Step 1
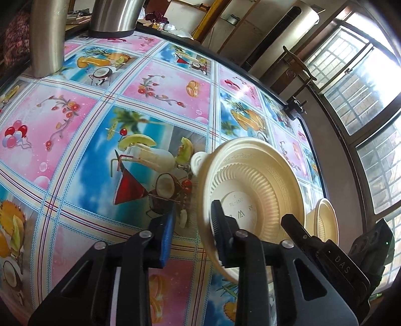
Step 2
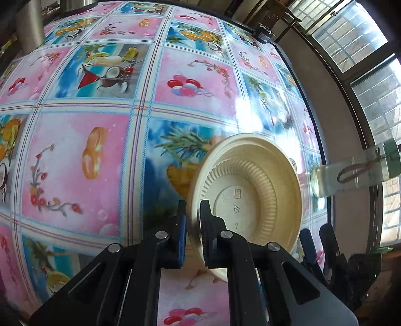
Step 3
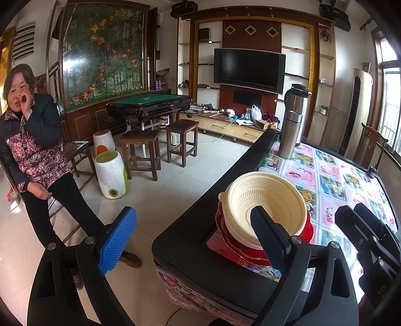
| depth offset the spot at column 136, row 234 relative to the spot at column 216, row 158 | -95.2 centimetres |
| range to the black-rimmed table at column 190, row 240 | 25.7 centimetres |
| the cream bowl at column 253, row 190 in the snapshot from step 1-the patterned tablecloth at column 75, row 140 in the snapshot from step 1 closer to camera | the patterned tablecloth |
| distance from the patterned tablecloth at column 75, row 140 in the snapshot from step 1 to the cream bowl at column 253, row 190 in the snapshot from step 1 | 21.1 centimetres |
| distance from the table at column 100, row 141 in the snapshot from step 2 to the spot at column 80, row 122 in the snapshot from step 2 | 3.6 centimetres |
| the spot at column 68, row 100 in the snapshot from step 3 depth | 179.1 centimetres |
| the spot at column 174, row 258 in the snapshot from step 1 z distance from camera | 11.8 centimetres |
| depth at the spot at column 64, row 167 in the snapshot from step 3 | 68.7 centimetres |
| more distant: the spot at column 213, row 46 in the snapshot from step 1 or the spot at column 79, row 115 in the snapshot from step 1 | the spot at column 213, row 46 in the snapshot from step 1 |
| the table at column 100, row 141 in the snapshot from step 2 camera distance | 13.5 centimetres |
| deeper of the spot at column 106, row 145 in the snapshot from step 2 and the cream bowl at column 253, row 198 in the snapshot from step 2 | the cream bowl at column 253, row 198 in the snapshot from step 2 |
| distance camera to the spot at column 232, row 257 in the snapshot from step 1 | 6.4 centimetres |
